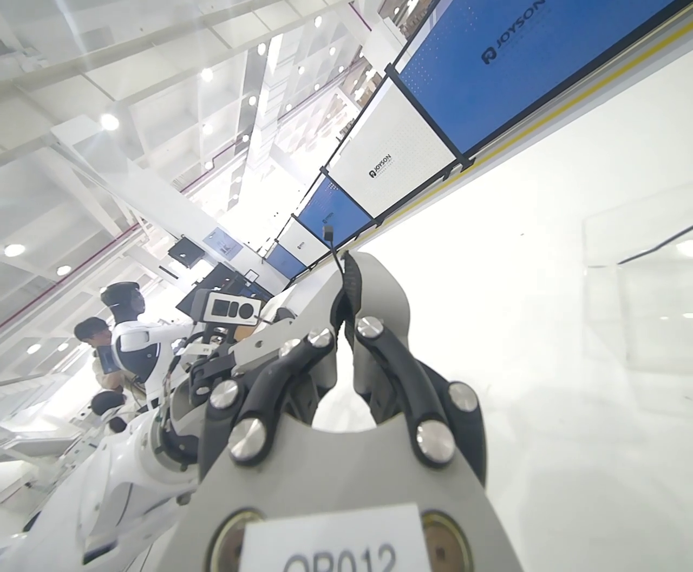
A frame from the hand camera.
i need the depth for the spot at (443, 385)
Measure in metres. 0.08
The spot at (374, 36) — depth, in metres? 5.29
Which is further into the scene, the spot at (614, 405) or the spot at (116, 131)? spot at (116, 131)
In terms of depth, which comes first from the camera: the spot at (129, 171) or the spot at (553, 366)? spot at (553, 366)
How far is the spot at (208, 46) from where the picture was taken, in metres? 4.06
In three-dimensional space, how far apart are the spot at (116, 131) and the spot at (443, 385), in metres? 5.71
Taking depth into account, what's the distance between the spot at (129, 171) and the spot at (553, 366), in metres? 5.20
